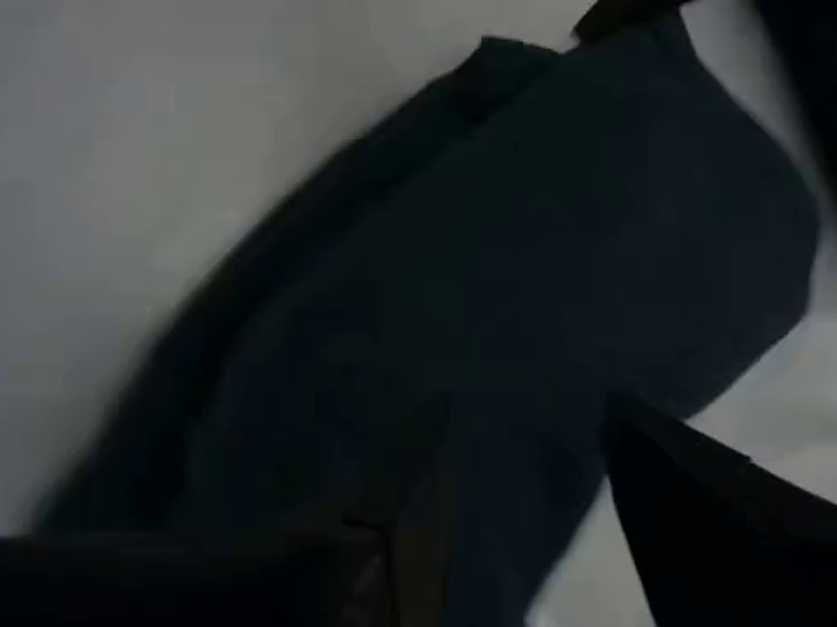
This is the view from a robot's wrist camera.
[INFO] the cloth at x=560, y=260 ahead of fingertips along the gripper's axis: 11.2 centimetres
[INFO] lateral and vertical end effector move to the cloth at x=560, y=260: 1.8 centimetres right, then 0.4 centimetres up
